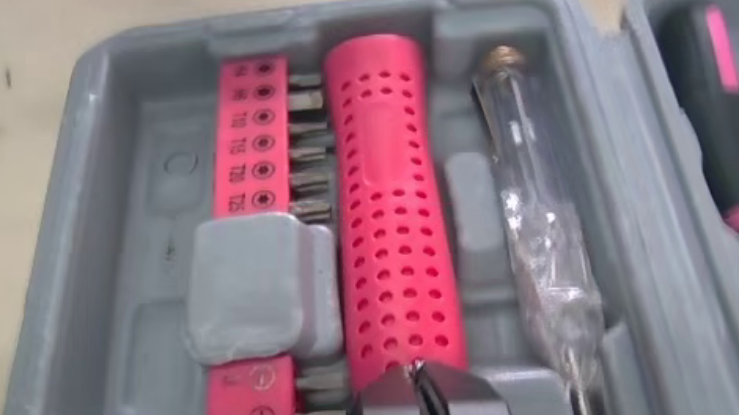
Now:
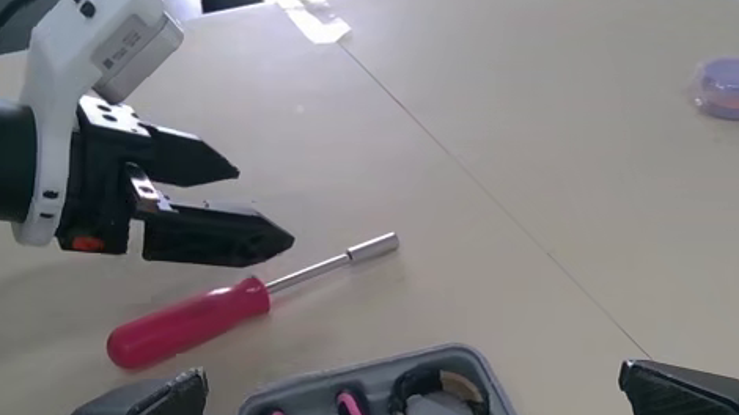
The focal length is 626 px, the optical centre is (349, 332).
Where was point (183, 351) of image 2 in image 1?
out of view
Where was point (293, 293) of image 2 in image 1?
out of view
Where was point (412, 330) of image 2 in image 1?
out of view
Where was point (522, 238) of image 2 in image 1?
out of view
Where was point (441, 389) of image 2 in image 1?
out of view
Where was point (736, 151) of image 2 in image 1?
out of view
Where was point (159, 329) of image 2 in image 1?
out of view
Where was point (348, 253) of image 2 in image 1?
out of view
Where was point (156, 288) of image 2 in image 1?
out of view
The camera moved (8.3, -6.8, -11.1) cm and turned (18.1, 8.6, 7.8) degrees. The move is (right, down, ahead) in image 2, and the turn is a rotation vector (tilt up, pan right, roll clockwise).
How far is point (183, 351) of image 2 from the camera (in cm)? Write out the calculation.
Same point in image 1: out of view, so can't triangulate
Estimated depth: about 32.2 cm
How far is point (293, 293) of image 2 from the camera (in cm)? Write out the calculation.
Same point in image 1: out of view, so can't triangulate
Estimated depth: about 35.2 cm
